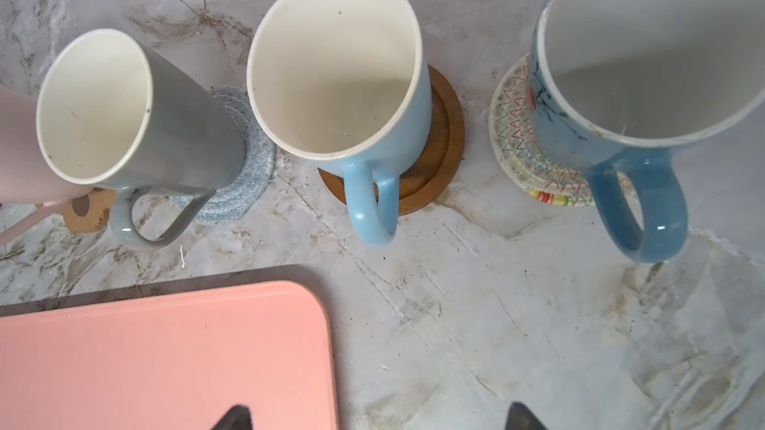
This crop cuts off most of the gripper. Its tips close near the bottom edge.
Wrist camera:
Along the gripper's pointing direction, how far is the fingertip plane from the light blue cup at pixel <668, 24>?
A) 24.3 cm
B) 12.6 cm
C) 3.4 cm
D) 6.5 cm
B) 12.6 cm
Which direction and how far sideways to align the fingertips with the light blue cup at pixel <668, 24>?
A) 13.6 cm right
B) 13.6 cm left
A) 13.6 cm right
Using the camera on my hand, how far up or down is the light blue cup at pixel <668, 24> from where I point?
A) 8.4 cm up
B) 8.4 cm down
A) 8.4 cm up
